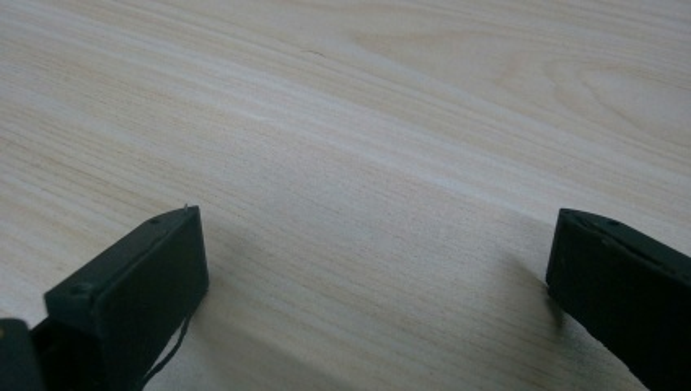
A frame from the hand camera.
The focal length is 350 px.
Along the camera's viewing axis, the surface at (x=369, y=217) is 10.6 centimeters out.
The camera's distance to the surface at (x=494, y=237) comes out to 10.4 centimeters.
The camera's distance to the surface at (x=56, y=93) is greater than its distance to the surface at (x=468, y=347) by 3.7 centimeters.
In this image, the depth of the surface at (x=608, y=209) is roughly 10.9 centimeters.
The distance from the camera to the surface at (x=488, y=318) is 9.3 centimeters.
